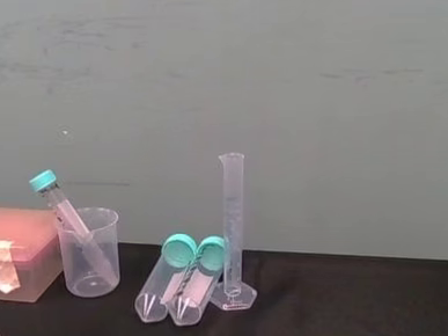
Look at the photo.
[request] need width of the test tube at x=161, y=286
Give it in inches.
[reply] It's about 1.1 inches across.
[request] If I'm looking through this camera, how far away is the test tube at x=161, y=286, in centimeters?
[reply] The camera is 40.2 centimeters from the test tube at x=161, y=286.
